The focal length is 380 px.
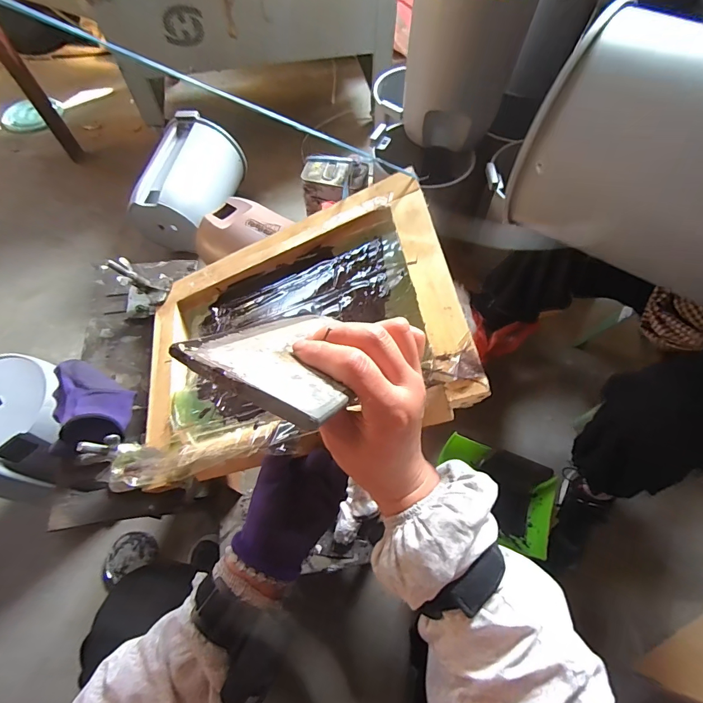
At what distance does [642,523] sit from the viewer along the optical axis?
852mm

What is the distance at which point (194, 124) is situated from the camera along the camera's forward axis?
114.7 cm

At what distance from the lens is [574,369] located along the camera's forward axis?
1.07m

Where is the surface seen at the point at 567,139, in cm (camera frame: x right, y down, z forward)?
(23.6, -23.2, 42.1)

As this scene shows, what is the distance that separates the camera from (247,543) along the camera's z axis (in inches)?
13.29

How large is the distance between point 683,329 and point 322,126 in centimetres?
164.3

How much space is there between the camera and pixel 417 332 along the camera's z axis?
0.943 ft

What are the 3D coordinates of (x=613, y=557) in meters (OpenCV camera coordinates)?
(0.566, 0.444, 0.830)

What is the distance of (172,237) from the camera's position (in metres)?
1.21

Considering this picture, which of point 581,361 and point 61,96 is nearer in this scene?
point 581,361

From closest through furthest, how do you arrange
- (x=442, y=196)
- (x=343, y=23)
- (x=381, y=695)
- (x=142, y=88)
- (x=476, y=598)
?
(x=476, y=598), (x=381, y=695), (x=442, y=196), (x=142, y=88), (x=343, y=23)

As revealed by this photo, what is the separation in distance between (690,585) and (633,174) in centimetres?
92.4

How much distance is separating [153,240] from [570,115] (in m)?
1.17

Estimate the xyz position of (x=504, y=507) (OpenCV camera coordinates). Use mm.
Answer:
(314, 319, 786)

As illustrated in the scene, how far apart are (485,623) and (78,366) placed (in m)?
0.50

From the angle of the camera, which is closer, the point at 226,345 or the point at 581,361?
the point at 226,345

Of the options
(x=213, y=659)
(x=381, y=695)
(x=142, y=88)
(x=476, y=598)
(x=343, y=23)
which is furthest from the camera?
(x=343, y=23)

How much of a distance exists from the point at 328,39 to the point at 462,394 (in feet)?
5.92

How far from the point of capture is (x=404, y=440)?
0.25 m

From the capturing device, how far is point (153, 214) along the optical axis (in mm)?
1128

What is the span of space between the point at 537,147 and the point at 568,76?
0.222 feet

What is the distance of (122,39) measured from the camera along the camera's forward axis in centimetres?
110.1

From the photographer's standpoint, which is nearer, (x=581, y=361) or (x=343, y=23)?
(x=581, y=361)
